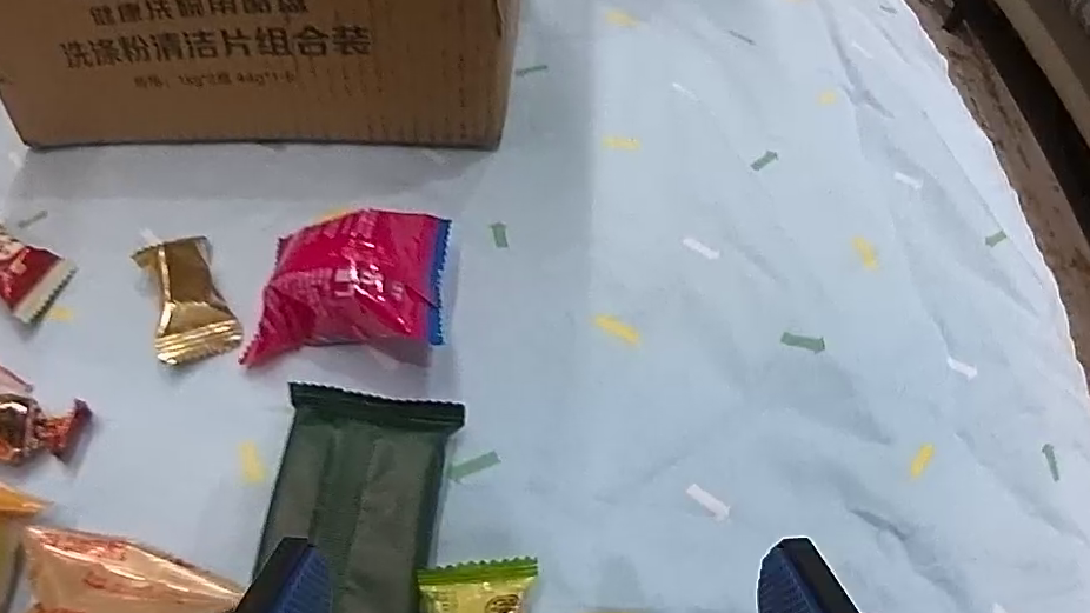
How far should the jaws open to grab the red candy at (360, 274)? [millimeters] Roughly 39 mm.
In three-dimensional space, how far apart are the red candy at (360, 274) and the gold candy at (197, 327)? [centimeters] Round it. Around 7 cm.
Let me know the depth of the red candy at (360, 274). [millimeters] It's roughly 206 mm from the lens.
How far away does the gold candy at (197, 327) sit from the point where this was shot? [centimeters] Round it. Roughly 22 cm from the viewpoint.
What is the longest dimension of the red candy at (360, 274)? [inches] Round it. around 2 in
